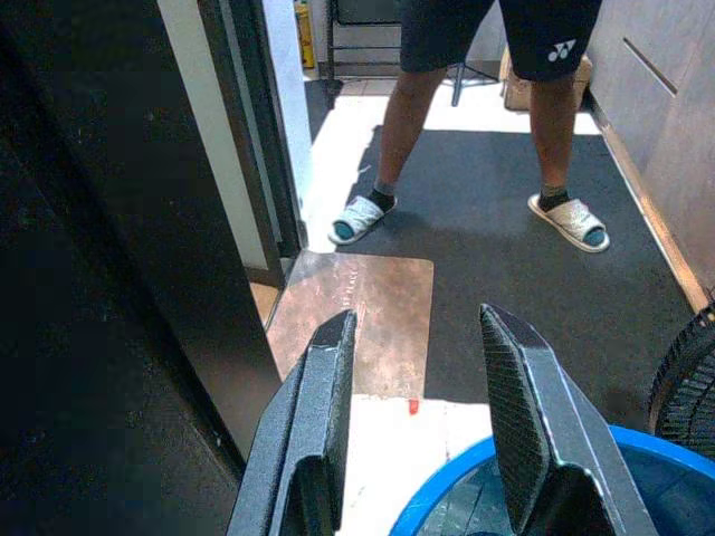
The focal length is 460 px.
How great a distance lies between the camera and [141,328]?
221 millimetres

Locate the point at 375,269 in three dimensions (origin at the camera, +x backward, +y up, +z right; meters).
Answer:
(-1.187, 0.000, 0.038)

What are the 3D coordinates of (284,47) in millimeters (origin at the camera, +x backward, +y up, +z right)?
(-1018, 499, -173)

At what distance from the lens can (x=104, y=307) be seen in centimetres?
18.8

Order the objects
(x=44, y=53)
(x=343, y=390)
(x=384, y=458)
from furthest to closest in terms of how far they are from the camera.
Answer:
(x=384, y=458)
(x=44, y=53)
(x=343, y=390)

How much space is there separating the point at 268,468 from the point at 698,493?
14.57 inches

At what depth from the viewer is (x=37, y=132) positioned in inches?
6.14

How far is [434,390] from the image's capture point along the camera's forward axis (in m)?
0.930

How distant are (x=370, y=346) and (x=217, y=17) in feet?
2.302

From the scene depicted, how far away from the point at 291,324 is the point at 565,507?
1.021 m

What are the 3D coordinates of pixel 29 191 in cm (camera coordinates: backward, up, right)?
(-14.8, 2.6, -10.8)

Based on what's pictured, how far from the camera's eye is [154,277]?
22.7 cm

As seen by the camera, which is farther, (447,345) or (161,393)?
(447,345)

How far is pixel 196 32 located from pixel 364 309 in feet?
2.172

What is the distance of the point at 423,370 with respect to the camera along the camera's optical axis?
0.963m

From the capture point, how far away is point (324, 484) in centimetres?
7.0

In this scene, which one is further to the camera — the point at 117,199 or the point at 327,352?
the point at 117,199

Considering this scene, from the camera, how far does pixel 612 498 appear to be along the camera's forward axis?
0.062 metres

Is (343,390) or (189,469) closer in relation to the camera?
(343,390)

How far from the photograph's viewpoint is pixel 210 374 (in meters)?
0.299

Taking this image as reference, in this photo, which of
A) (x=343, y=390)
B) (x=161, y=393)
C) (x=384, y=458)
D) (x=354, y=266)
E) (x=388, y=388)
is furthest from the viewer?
(x=354, y=266)

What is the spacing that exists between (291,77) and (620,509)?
1135 millimetres

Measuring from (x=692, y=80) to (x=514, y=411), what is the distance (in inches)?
55.20
